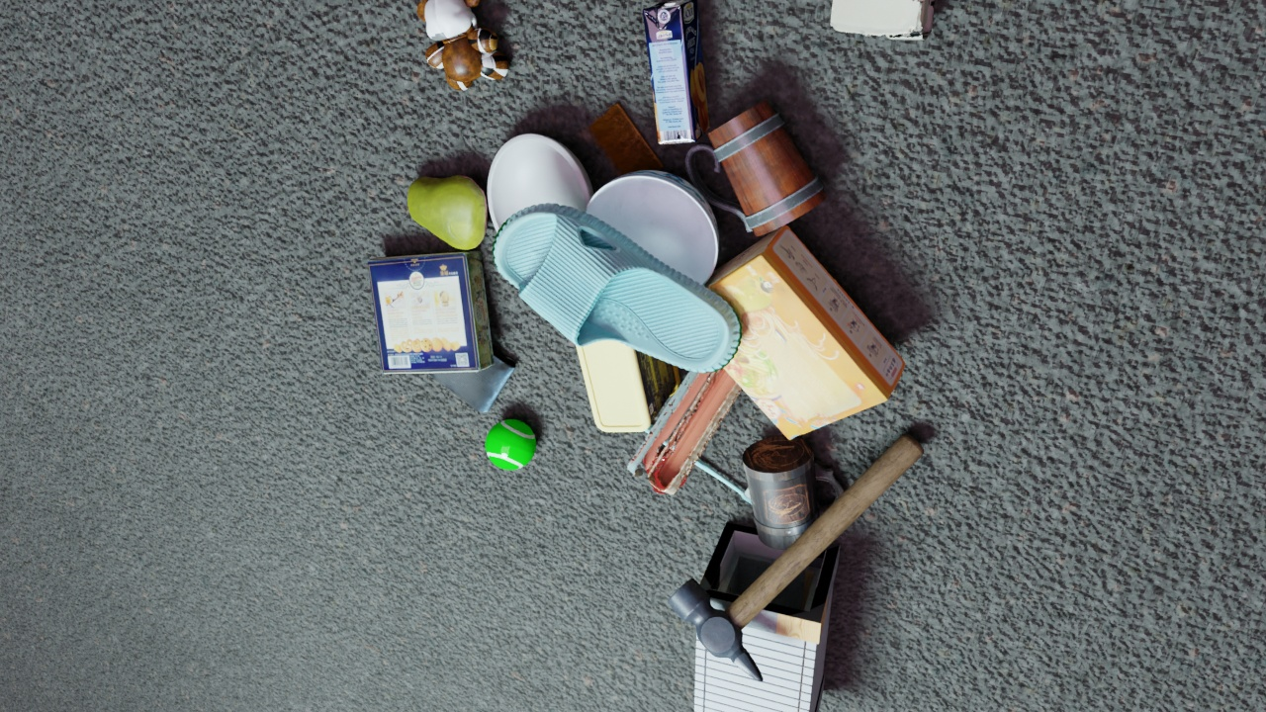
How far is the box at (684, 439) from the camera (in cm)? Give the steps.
Edge pixels: (724, 370), (652, 487)
True size ≈ 15.5 cm
Apparent size = √((724 - 652)² + (487 - 370)²) = 137 px
Focal length ≈ 910 px
Depth = focal length · true size / apparent size = 910 · 15.5 / 137 = 103.0 cm
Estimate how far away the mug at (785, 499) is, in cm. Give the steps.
Edge pixels: (771, 436), (786, 548)
True size ≈ 13.2 cm
Apparent size = √((786 - 771)² + (548 - 436)²) = 113 px
Depth = focal length · true size / apparent size = 910 · 13.2 / 113 = 106.3 cm
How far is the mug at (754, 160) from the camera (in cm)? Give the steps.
Edge pixels: (721, 125), (783, 225)
True size ≈ 11.8 cm
Apparent size = √((783 - 721)² + (225 - 125)²) = 118 px
Depth = focal length · true size / apparent size = 910 · 11.8 / 118 = 91.0 cm
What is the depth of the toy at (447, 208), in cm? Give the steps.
Edge pixels: (408, 213), (488, 213)
True size ≈ 9.2 cm
Apparent size = 488 - 408 = 80 px
Depth = focal length · true size / apparent size = 910 · 9.2 / 80 = 104.7 cm
